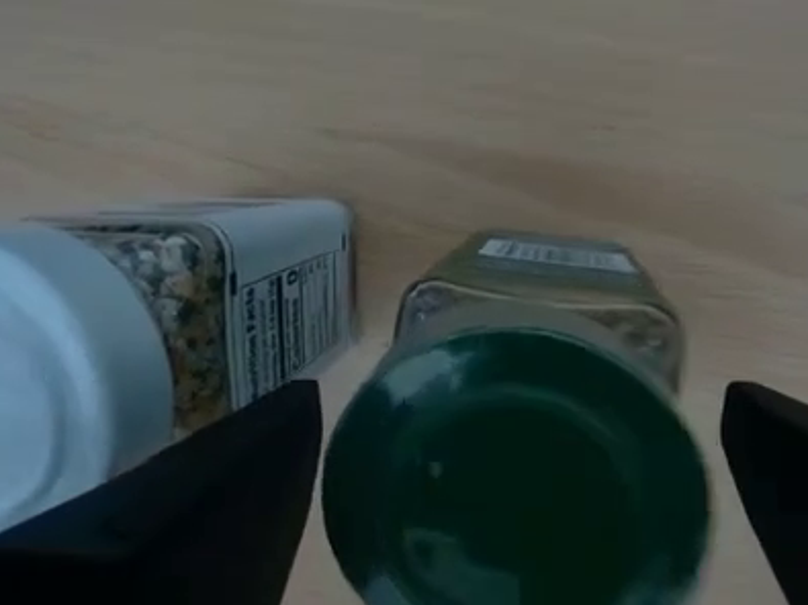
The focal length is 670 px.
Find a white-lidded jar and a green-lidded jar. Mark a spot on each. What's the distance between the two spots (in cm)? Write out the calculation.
White-lidded jar: at (33, 344), depth ≈ 8.7 cm
Green-lidded jar: at (516, 485), depth ≈ 7.7 cm
Offset in the image plane ≈ 6.5 cm
Depth offset = 8.7 - 7.7 = 1.0 cm
Straight-line distance = √(offset in the image plane² + depth offset²) = √(6.5² + 1.0²) = 6.6 cm
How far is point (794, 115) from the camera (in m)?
0.16
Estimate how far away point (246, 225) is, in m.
0.13
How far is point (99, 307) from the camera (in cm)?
9.1
